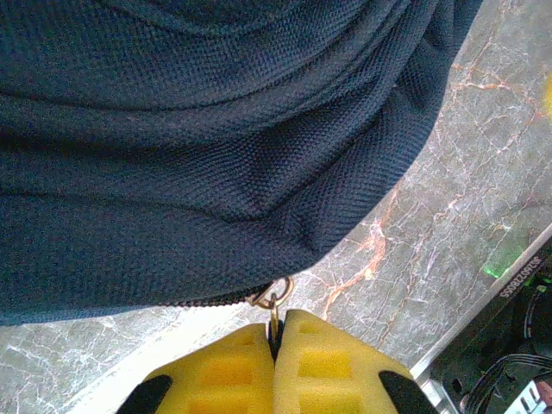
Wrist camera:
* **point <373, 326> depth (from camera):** 8 inches.
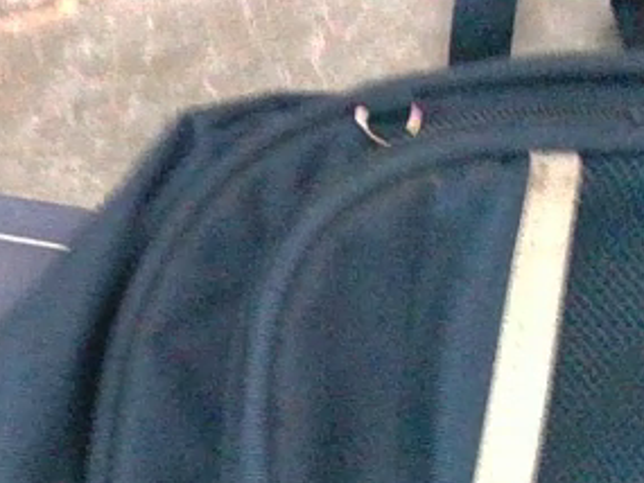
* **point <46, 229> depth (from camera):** 7 inches.
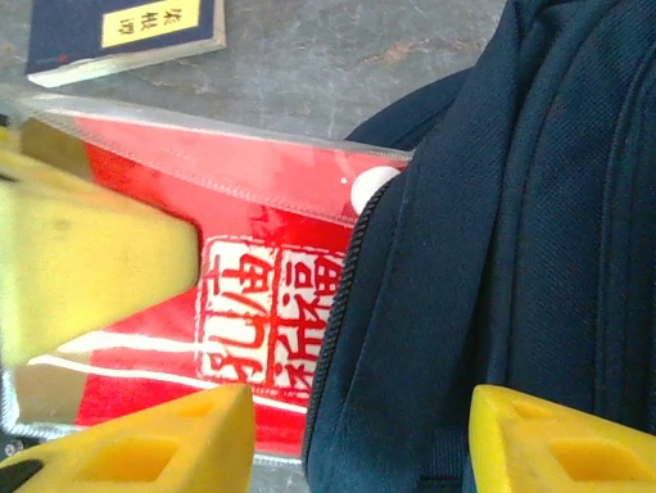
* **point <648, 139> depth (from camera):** 4 inches.
